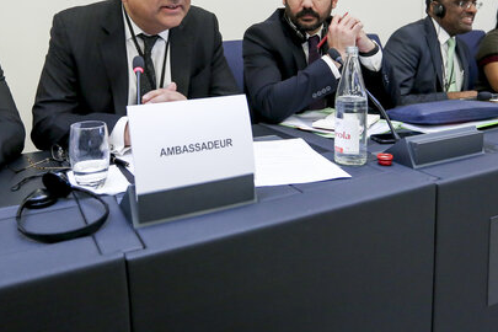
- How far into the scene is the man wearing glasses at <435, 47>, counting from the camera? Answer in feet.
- The man wearing glasses at <435, 47> sits about 9.2 feet away.
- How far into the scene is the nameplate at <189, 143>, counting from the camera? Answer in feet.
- The nameplate at <189, 143> sits about 3.6 feet away.
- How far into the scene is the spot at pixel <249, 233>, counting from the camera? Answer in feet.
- The spot at pixel <249, 233> sits about 3.4 feet away.
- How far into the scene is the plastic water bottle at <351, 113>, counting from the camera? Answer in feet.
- The plastic water bottle at <351, 113> sits about 4.4 feet away.
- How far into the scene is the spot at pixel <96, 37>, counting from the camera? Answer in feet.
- The spot at pixel <96, 37> sits about 6.9 feet away.
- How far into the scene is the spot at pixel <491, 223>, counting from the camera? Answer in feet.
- The spot at pixel <491, 223> sits about 4.1 feet away.
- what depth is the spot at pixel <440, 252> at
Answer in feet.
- About 4.0 feet.
